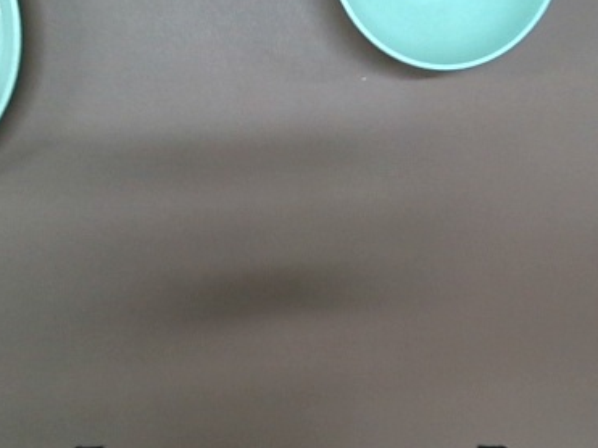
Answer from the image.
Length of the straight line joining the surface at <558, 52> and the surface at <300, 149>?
0.19 m.
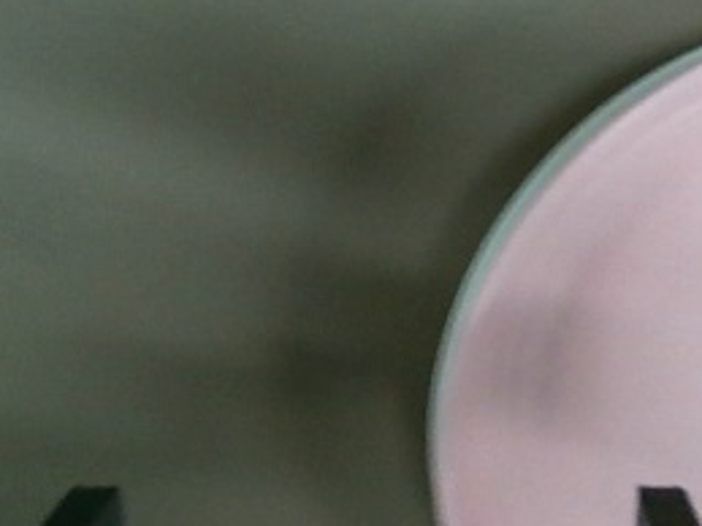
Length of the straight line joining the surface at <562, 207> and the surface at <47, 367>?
0.13 m.
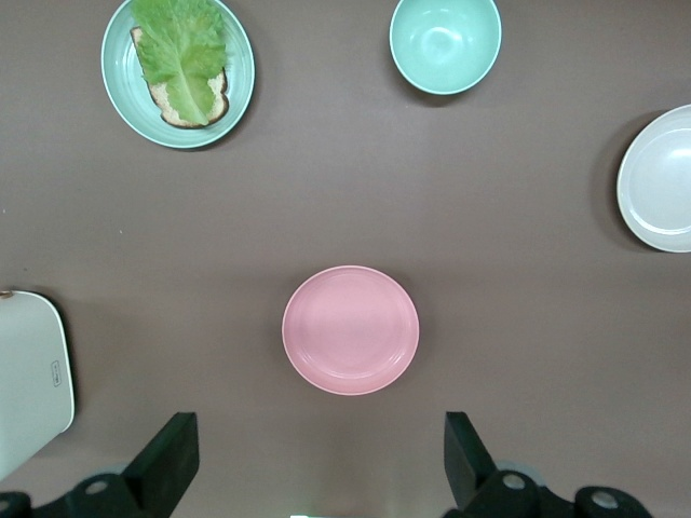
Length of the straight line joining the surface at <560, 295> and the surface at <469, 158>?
0.24 m.
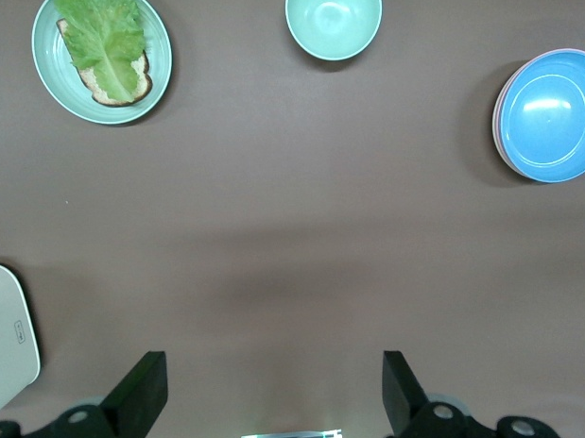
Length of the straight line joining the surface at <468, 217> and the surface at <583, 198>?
0.20 m.
